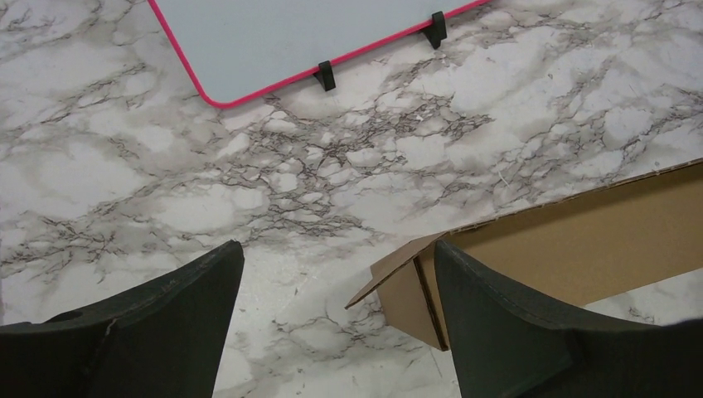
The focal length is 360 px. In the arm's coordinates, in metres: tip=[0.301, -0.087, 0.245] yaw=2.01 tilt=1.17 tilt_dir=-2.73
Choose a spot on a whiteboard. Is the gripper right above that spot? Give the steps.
Whiteboard: at (252, 45)
Spot straight below the gripper: (329, 287)
Error right in the picture ≈ -0.084 m
Error up in the picture ≈ 0.236 m
Picture right, in the arm's axes = (cos(yaw), sin(yaw)) = (cos(2.01), sin(2.01)) = (-0.425, 0.905)
Picture up, in the arm's axes = (-sin(yaw), cos(yaw)) = (-0.905, -0.425)
Move = error right × picture right + error up × picture up = -0.084 × (-0.425, 0.905) + 0.236 × (-0.905, -0.425) = (-0.178, -0.176) m
Goal = tip + move = (0.301, -0.087) + (-0.178, -0.176) = (0.123, -0.263) m
Length of the move = √((-0.178)² + (-0.176)²) = 0.250 m
Lined up (within 0.02 m)? 0.250 ≥ 0.02, so no
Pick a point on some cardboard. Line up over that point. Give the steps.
Cardboard: at (593, 245)
Spot straight below the gripper: (329, 287)
Error right in the picture ≈ 0.153 m
Error up in the picture ≈ 0.012 m
Picture right, in the arm's axes = (cos(yaw), sin(yaw)) = (cos(2.01), sin(2.01)) = (-0.425, 0.905)
Picture up, in the arm's axes = (-sin(yaw), cos(yaw)) = (-0.905, -0.425)
Move = error right × picture right + error up × picture up = 0.153 × (-0.425, 0.905) + 0.012 × (-0.905, -0.425) = (-0.076, 0.133) m
Goal = tip + move = (0.301, -0.087) + (-0.076, 0.133) = (0.225, 0.046) m
Length of the move = √((-0.076)² + 0.133²) = 0.153 m
Lined up before moving (within 0.02 m)? 0.153 ≥ 0.02, so no
